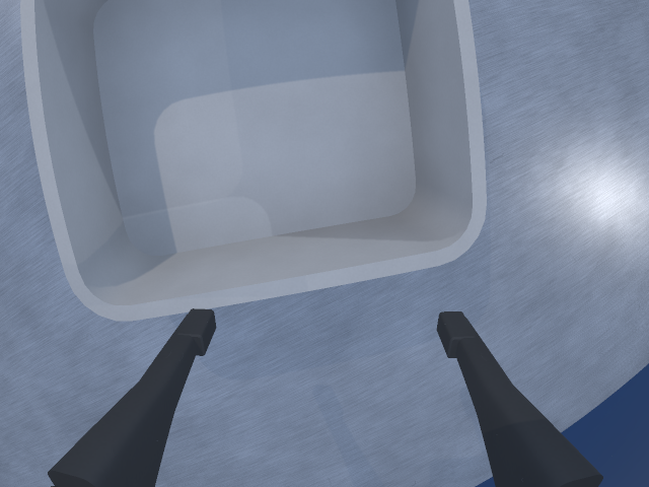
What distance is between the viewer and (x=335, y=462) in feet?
0.77

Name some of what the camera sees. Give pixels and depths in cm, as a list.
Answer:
- bin (251, 144): 17.3 cm

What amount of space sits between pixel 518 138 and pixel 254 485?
26.0 centimetres

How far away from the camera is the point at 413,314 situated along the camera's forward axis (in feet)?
0.69

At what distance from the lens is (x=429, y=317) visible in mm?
214

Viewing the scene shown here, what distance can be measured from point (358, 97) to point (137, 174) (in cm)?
10.4

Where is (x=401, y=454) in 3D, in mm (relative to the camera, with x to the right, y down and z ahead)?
(49, 138, 242)

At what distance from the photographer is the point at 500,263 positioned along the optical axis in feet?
0.70

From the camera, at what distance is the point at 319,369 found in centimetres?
21.3

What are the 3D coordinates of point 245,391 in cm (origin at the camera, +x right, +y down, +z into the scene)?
(-4.3, 7.9, 21.0)

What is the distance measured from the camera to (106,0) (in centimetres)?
14.2

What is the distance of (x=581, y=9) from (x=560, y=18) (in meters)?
0.02

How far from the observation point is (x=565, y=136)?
0.649ft

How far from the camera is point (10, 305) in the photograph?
0.17 meters

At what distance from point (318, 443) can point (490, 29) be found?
0.818 feet

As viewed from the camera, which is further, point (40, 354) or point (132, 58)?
point (40, 354)
